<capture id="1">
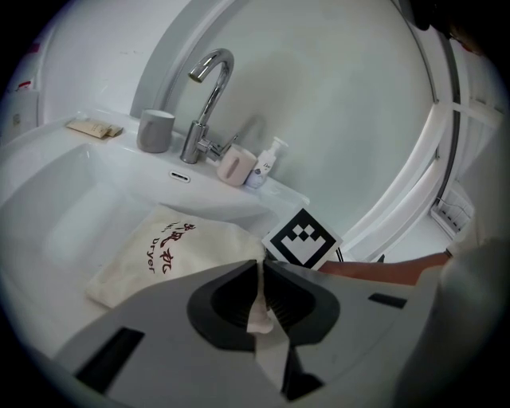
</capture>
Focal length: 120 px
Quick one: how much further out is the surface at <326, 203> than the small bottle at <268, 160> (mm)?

421 mm

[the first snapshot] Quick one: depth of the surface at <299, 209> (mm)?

118 mm

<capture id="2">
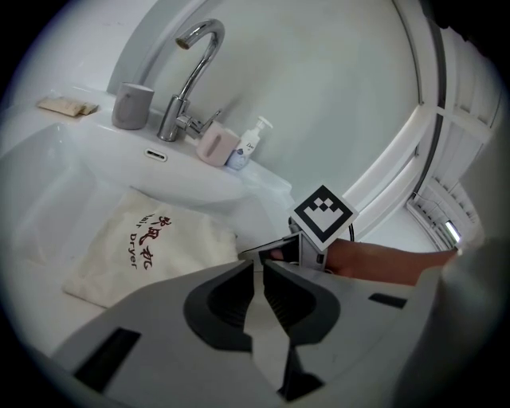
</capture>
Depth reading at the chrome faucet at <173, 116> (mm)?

203 mm

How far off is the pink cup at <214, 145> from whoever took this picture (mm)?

251 mm

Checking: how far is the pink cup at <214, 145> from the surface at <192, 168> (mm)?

78 mm

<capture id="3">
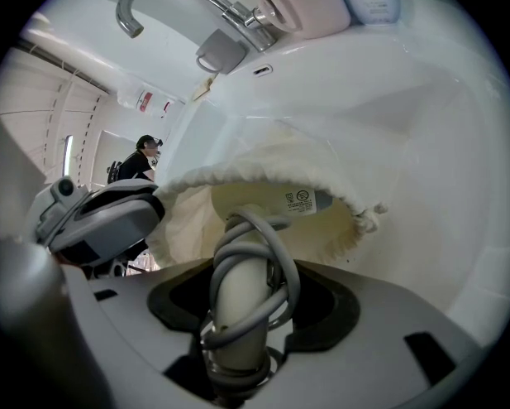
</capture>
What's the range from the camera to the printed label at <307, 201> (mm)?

97 mm

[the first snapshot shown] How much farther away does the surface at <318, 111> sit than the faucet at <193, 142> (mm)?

158 mm

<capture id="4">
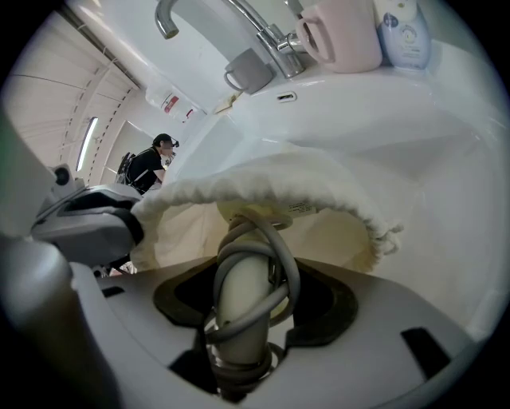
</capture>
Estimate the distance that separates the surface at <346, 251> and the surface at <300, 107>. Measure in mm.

247 mm

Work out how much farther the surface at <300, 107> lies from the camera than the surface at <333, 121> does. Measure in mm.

27 mm

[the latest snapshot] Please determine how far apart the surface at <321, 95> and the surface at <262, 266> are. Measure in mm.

235 mm

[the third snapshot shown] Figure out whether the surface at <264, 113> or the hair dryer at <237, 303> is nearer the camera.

The hair dryer at <237, 303>

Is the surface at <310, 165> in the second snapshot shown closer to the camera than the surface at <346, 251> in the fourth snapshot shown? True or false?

False

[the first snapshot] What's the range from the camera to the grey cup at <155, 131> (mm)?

195 mm

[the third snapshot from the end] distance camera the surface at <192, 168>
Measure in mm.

265 mm

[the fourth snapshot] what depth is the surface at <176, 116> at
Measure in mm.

969 mm

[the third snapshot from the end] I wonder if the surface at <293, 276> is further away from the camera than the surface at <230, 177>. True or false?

False

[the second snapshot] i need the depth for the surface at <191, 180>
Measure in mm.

279 mm

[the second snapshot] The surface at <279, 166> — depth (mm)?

617 mm

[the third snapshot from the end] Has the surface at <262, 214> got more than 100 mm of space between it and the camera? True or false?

True

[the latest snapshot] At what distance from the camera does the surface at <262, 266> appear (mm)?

72 mm

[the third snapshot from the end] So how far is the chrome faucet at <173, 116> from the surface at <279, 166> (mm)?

515 mm

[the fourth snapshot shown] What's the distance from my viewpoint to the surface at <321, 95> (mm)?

136 mm

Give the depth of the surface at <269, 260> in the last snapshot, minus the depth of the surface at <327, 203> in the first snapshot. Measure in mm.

-679 mm

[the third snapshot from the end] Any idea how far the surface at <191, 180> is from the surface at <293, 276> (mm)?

300 mm

